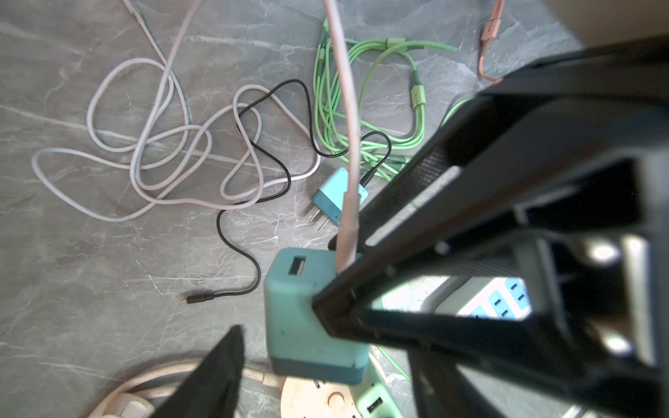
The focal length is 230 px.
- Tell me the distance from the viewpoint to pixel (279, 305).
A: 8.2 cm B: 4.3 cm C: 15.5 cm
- A
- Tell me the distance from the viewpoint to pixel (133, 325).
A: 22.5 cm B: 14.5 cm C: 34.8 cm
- A
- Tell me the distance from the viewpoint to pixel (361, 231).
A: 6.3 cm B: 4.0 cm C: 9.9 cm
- C
